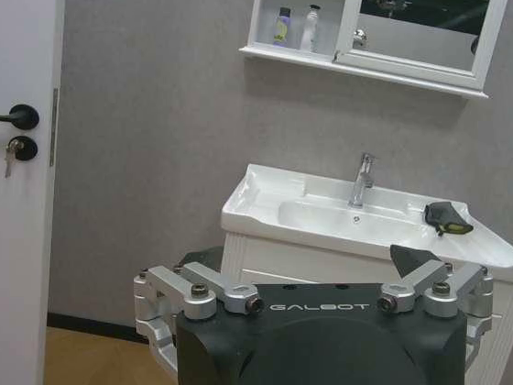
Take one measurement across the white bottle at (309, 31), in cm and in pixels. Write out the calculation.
Real span ~ 14.3 cm
Edge pixels: (307, 51), (312, 4)
Span in pixels = sqrt((312 - 307)**2 + (51 - 4)**2) = 47 px
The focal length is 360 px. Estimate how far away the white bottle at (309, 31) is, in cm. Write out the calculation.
Distance = focal length * real span / span in pixels = 360 * 14.3 / 47 = 109.5 cm
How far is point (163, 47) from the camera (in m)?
1.24
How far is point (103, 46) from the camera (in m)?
1.24
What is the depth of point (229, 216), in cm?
86.1
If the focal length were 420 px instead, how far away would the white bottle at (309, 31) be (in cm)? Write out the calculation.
Distance = focal length * real span / span in pixels = 420 * 14.3 / 47 = 127.8 cm
